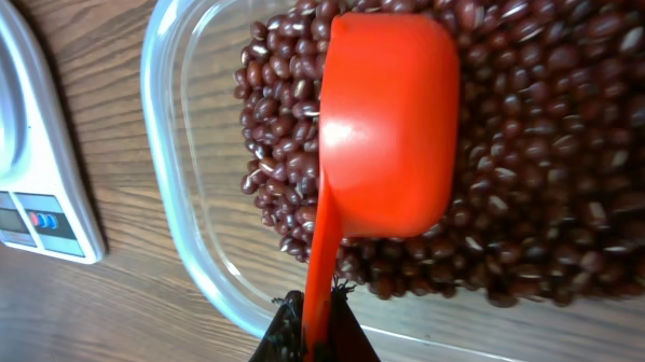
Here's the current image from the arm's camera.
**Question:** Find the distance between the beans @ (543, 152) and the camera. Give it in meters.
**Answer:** 0.09 meters

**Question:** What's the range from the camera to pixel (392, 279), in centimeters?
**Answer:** 11 centimeters

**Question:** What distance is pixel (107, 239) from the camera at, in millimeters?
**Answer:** 281 millimeters

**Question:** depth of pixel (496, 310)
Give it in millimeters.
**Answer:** 152 millimeters

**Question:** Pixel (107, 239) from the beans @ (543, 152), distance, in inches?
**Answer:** 12 inches

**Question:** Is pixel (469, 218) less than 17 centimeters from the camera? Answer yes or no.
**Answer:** yes

